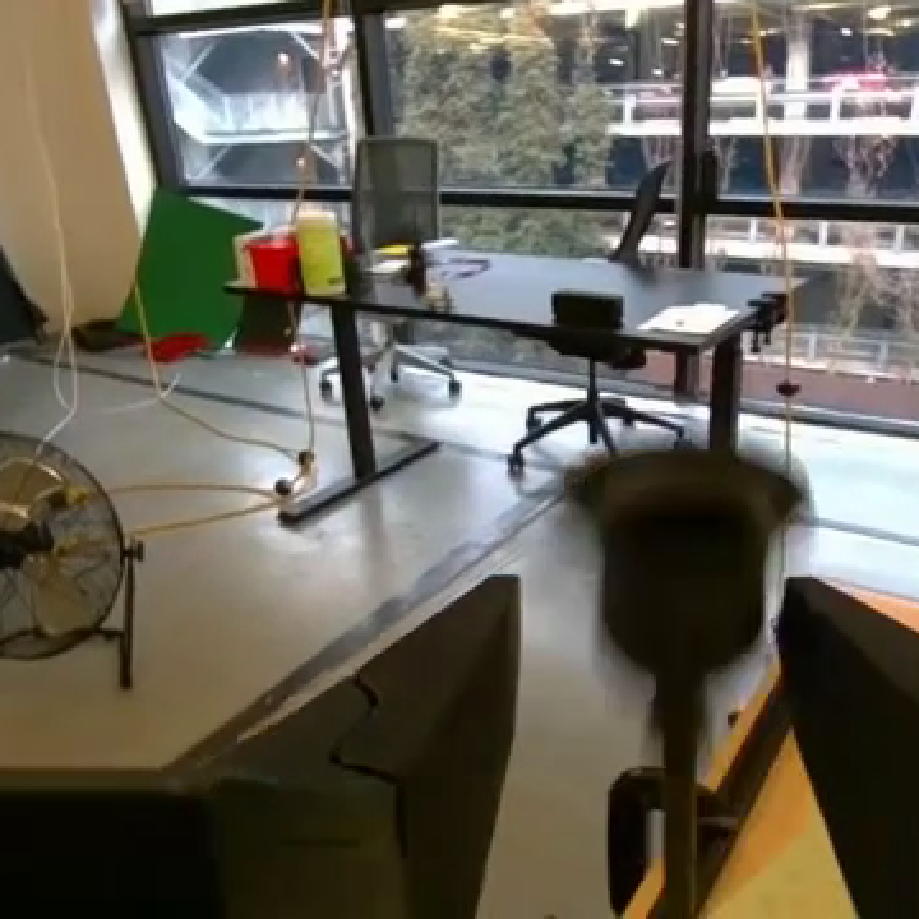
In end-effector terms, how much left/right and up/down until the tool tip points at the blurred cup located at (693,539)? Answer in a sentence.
Before approaching the blurred cup located at (693,539), the arm must first move 0.005 metres to the right and 0.012 metres up.
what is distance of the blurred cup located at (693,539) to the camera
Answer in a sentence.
The distance from the camera to the blurred cup located at (693,539) is 0.101 metres.
